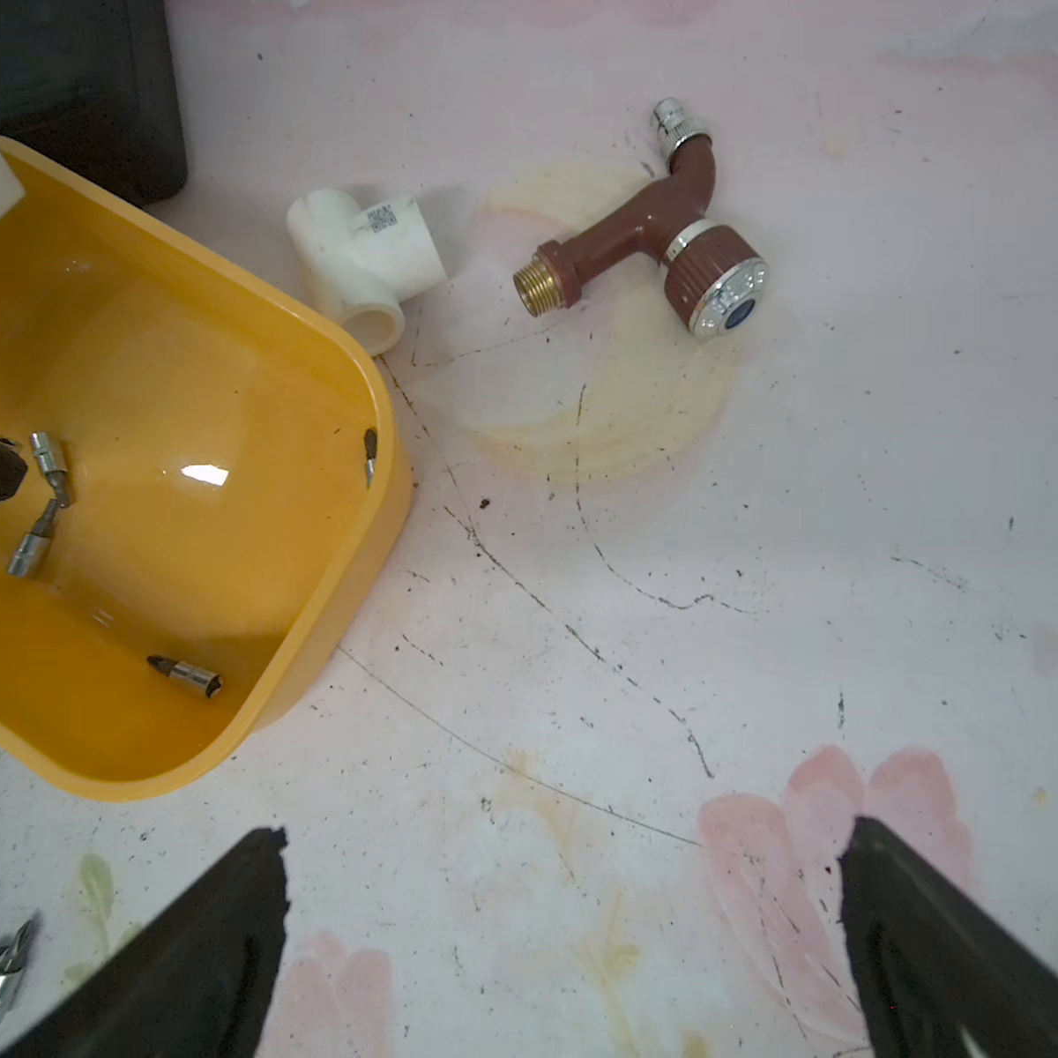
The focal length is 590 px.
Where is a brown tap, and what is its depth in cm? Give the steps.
Location: (715, 270)
Edge pixels: (611, 214), (741, 323)
Apparent size = √((741 - 611)² + (323 - 214)²) = 170 px
Real size ≈ 7.2 cm
Distance = focal length · real size / apparent size = 590 · 7.2 / 170 = 25.0 cm
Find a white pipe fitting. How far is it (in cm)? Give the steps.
Location: (368, 251)
Edge pixels: (308, 288), (430, 237)
Apparent size = √((430 - 308)² + (288 - 237)²) = 132 px
Real size ≈ 5.6 cm
Distance = focal length · real size / apparent size = 590 · 5.6 / 132 = 25.0 cm
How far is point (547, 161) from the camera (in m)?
0.292
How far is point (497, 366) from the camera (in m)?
0.273
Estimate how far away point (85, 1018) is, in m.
0.061
